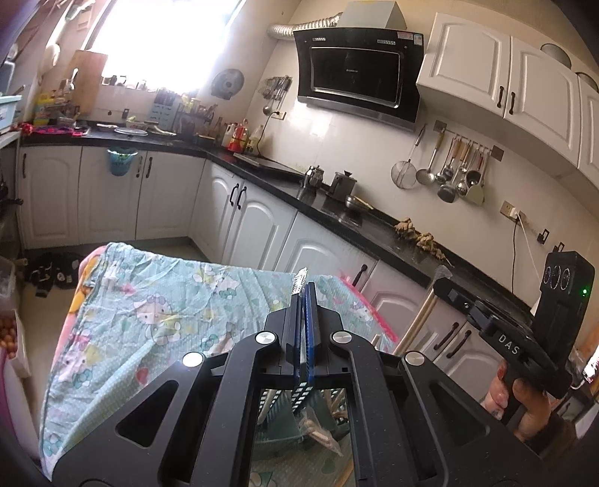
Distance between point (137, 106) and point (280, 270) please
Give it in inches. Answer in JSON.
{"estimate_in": 62.8}

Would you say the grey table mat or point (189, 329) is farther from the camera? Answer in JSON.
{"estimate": null}

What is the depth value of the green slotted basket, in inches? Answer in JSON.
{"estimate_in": 9.0}

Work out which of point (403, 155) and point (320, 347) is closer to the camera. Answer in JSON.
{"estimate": "point (320, 347)"}

